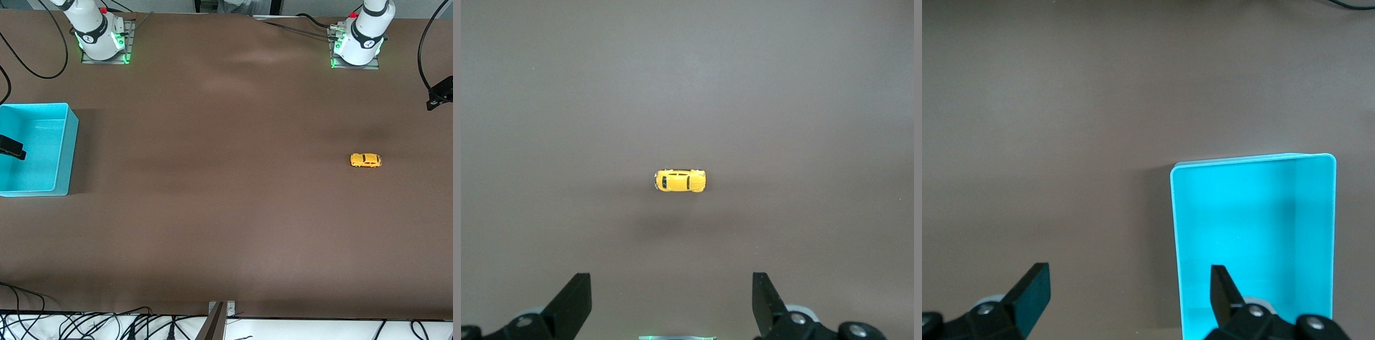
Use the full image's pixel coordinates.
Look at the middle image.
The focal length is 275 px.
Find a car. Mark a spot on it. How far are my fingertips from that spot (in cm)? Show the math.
Where the fingertips would meet: pixel (672, 276), depth ≈ 16.4 cm
Car: pixel (680, 180), depth ≈ 56.9 cm
Forward = object depth - fingertip depth = 56.9 - 16.4 = 40.5 cm
Right of the fingertips ≈ -0.8 cm
Down from the fingertips ≈ -4.6 cm
Total distance = sqrt(forward^2 + right^2 + down^2) = sqrt(40.5^2 + (-0.8)^2 + (-4.6)^2) = 40.8 cm
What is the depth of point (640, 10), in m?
0.534
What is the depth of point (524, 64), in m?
0.552
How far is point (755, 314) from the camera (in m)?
0.162
